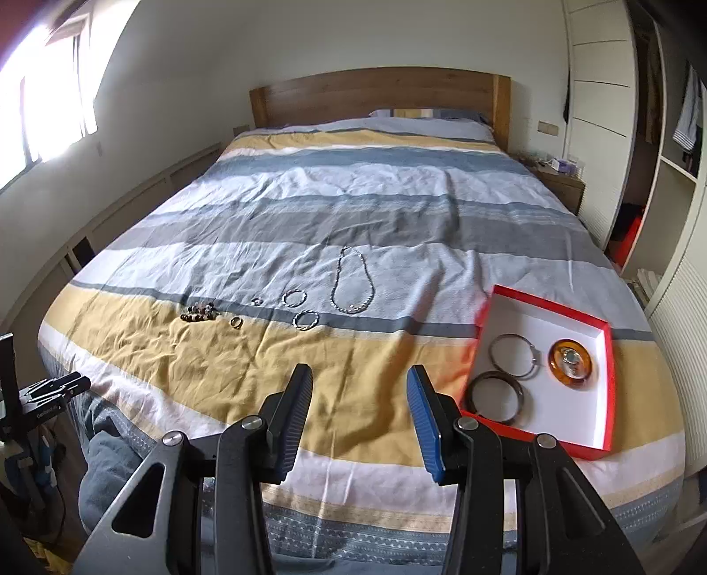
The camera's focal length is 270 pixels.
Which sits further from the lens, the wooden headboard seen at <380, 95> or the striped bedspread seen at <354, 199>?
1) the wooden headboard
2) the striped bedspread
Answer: 1)
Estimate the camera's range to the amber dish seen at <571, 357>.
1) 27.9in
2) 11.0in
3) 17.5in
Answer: 2)
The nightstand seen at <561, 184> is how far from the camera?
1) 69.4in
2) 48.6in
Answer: 2)
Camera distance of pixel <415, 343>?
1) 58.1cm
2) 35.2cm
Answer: 2)
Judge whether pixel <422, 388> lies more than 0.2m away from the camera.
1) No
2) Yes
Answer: 1)
